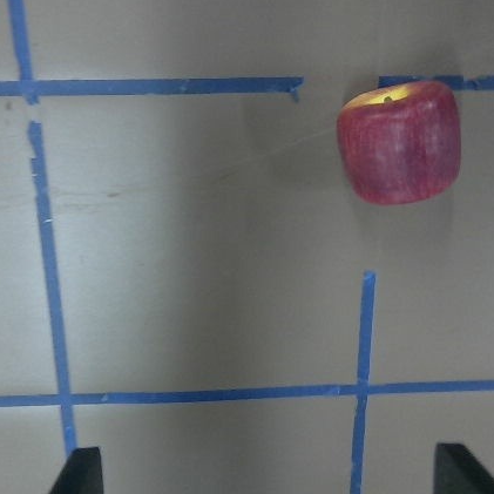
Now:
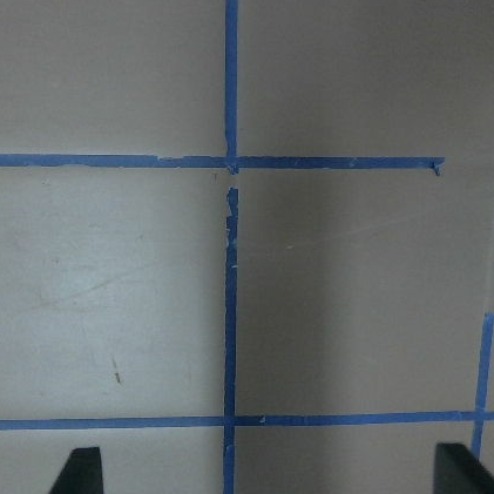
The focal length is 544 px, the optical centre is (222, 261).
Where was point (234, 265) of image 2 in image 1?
[47, 219]
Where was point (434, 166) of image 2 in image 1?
[290, 88]
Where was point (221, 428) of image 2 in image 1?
[57, 408]
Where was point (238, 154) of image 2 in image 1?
[35, 77]
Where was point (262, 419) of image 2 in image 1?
[104, 397]
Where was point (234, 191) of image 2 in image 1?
[35, 126]
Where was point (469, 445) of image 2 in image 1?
[350, 422]
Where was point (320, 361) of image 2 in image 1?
[166, 331]
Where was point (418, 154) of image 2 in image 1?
[269, 73]
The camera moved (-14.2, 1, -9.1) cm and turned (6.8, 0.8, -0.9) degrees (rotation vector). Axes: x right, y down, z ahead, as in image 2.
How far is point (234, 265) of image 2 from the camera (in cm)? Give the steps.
Match in image 1: (47, 219)
Lens distortion: small
Corrected for the turn = (47, 219) rotated by (-6.8, -0.8, 0.9) degrees = (39, 281)
Disparity in x = 39 - 234 = -195 px
Pixels from centre = 39 - 222 = -183 px
Depth = (focal length * move right - pixels from centre * move ahead) / disparity = (544 * (-14.2) - (-183) * (-9.1)) / (-195) = (-7724.8 - 1665.3) / (-195) = -9390.1 / (-195) = 48.2 cm
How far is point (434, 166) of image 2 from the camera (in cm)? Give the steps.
Match in image 1: (290, 88)
Lens distortion: small
Corrected for the turn = (290, 88) rotated by (-6.8, -0.8, 0.9) degrees = (283, 158)
Disparity in x = 283 - 434 = -151 px
Pixels from centre = 283 - 222 = 61 px
Depth = (focal length * move right - pixels from centre * move ahead) / disparity = (544 * (-14.2) - 61 * (-9.1)) / (-151) = (-7724.8 - (-555.1)) / (-151) = -7169.7 / (-151) = 47.5 cm
